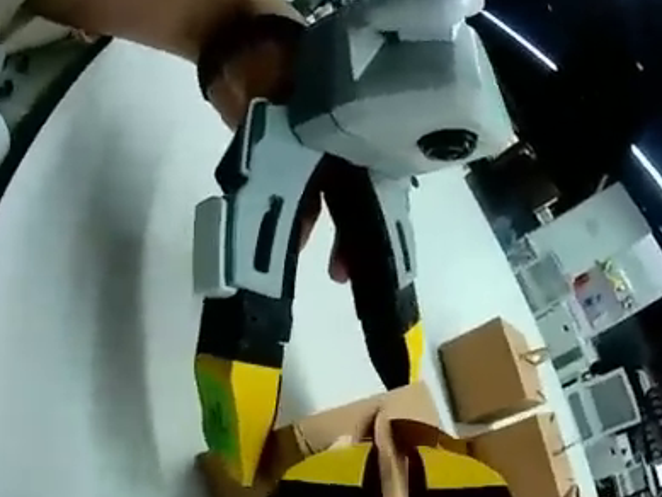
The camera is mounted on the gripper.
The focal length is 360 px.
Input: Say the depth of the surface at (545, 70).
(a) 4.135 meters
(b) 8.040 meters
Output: a
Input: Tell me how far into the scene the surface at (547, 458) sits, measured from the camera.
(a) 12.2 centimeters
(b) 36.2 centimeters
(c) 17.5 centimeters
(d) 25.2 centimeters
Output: d
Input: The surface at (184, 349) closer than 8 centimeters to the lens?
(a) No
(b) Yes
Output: a
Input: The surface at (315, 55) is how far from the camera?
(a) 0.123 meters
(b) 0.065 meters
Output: a
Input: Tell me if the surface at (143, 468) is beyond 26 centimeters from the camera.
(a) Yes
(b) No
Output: b
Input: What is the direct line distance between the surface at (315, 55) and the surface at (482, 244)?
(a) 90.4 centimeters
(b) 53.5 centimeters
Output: a
